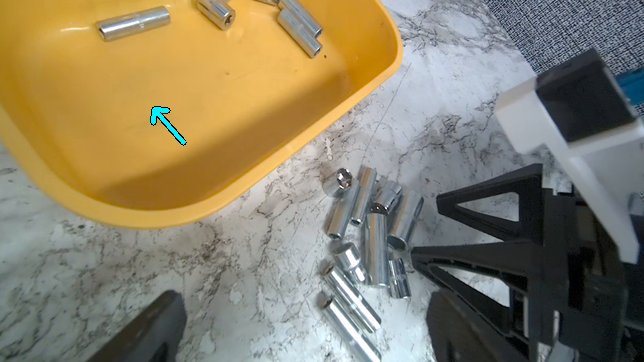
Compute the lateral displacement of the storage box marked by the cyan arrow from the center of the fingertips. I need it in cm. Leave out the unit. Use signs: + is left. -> 9.2
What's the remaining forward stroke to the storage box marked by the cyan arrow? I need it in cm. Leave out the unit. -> 10.1
